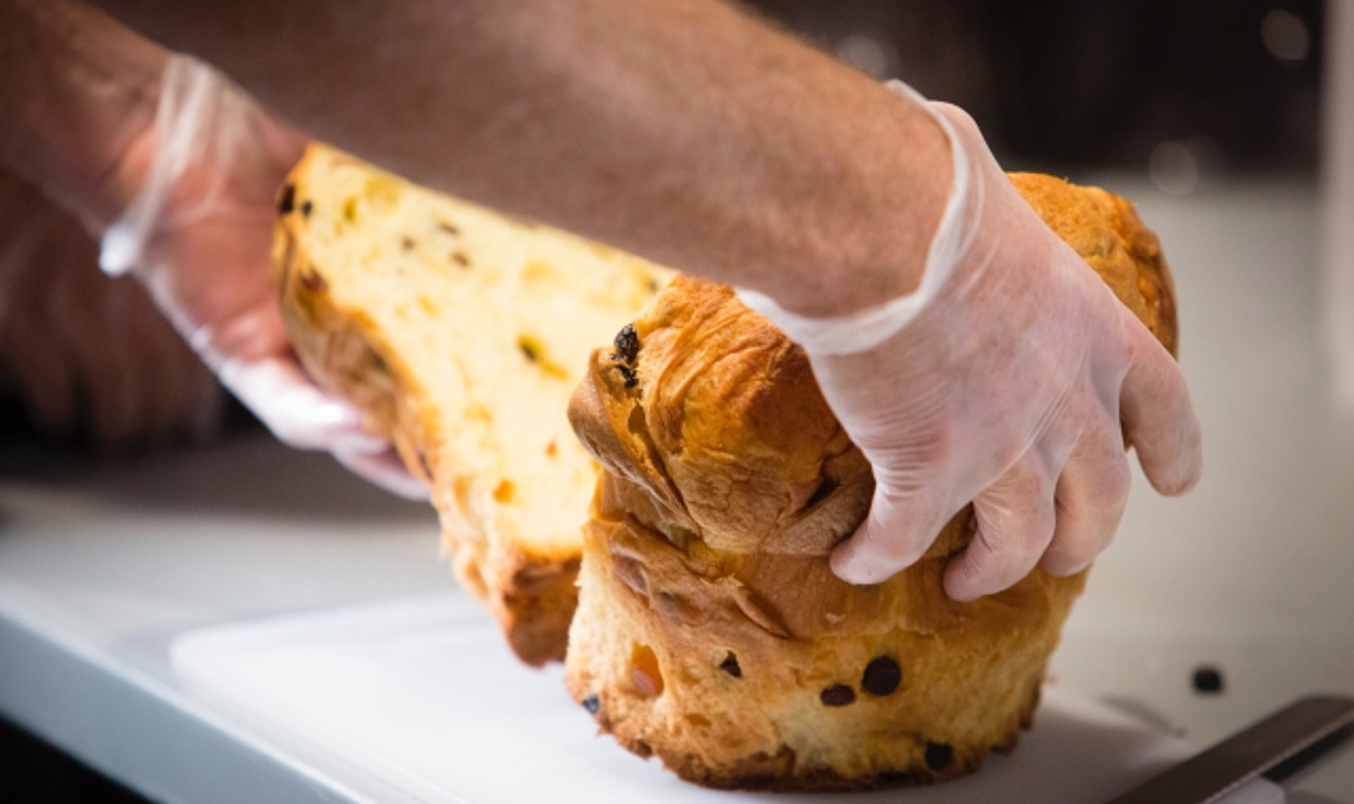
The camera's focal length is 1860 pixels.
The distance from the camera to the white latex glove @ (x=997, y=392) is 21 in.
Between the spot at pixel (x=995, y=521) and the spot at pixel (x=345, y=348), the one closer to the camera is the spot at pixel (x=995, y=521).
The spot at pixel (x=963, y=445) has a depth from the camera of 21 in.
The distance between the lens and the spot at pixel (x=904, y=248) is 20 in.
